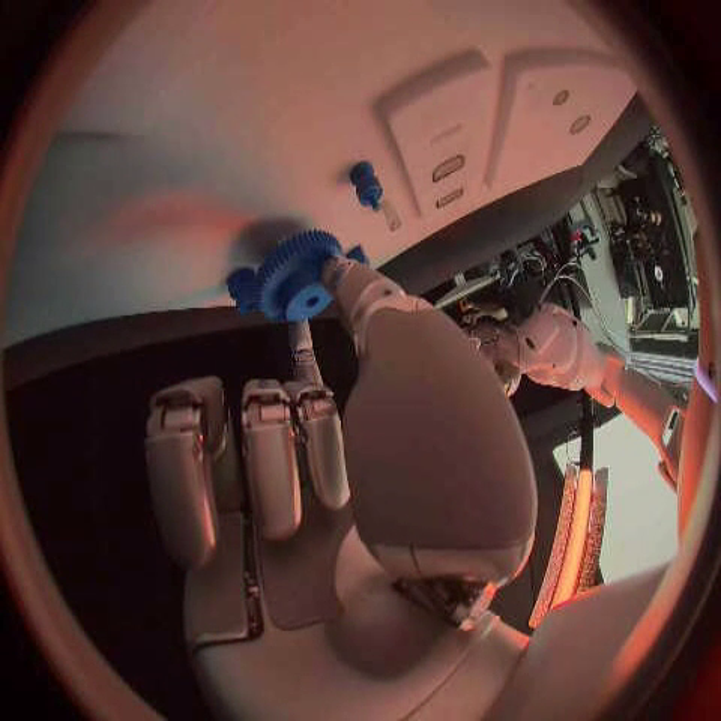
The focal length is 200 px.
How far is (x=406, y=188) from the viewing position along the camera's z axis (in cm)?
11.6

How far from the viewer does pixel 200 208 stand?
6.4 centimetres

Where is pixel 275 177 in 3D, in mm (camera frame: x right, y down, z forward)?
(-37, -67, 74)

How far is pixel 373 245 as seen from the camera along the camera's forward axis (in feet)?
0.598

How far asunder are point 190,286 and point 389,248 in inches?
7.31

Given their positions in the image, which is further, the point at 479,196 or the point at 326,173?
the point at 479,196

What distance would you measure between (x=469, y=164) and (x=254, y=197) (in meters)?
0.132

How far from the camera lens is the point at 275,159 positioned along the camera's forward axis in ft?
0.214

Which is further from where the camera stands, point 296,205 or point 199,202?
point 296,205

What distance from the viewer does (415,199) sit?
0.125 m

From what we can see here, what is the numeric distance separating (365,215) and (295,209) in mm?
55

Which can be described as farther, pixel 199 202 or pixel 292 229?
pixel 292 229

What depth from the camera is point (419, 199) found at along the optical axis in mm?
123

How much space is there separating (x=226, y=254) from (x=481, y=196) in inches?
8.43

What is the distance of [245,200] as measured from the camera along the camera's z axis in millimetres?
76

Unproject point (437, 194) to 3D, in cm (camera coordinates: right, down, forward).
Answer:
(6.0, -9.8, 12.2)

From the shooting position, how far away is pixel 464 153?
0.282ft

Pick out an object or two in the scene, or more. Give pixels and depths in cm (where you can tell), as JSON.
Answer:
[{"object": "small blue peg", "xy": [364, 182], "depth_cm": 8.9}, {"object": "blue gear", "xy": [296, 275]}]
